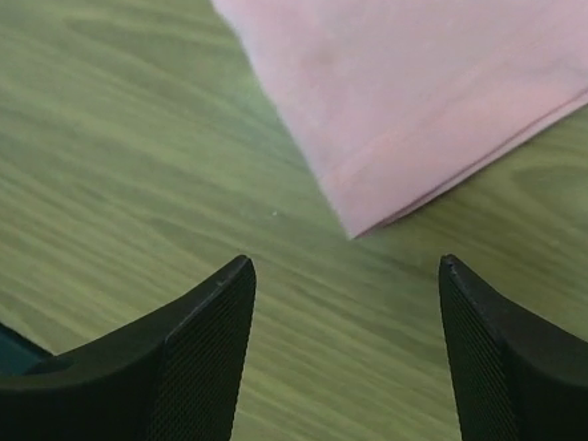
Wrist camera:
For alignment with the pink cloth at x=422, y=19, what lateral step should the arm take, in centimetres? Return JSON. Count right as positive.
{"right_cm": 2.4}

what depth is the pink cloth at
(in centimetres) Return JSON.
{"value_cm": 15.9}

